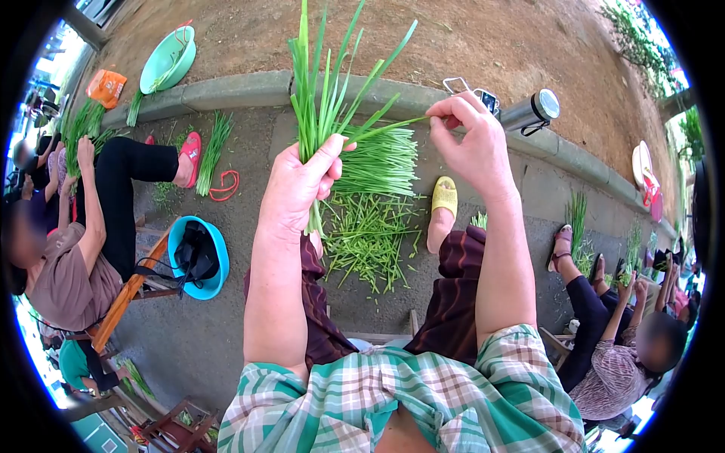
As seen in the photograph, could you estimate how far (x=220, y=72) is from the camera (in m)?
0.679

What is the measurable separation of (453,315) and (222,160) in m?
0.927

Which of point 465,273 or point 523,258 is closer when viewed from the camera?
point 523,258

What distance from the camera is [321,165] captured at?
244 millimetres

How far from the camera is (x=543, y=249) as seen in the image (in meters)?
0.778

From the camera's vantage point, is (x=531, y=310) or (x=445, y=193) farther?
(x=445, y=193)

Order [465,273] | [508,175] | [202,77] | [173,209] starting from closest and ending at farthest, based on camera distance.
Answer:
[508,175]
[465,273]
[202,77]
[173,209]

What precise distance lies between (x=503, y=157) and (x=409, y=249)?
0.602 meters

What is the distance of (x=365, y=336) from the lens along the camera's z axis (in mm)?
710

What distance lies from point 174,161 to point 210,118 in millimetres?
278

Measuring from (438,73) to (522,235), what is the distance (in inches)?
28.11

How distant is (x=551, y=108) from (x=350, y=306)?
36.42 inches

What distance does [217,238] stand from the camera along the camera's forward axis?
0.708m

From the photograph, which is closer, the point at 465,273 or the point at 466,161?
the point at 466,161

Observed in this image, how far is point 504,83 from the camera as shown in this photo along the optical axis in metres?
0.694

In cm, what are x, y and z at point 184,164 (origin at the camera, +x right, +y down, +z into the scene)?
(-70.1, -20.6, 72.2)

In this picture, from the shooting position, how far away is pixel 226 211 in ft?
2.622

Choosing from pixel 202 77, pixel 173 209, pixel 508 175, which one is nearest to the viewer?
pixel 508 175

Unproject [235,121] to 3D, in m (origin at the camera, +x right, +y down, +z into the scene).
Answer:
(-0.493, -0.376, 0.780)

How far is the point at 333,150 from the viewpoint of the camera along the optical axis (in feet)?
0.832

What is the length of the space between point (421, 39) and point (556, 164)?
76.9 centimetres

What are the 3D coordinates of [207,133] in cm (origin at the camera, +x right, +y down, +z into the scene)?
(-64.7, -35.0, 79.0)

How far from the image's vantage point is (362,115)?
77.2 centimetres
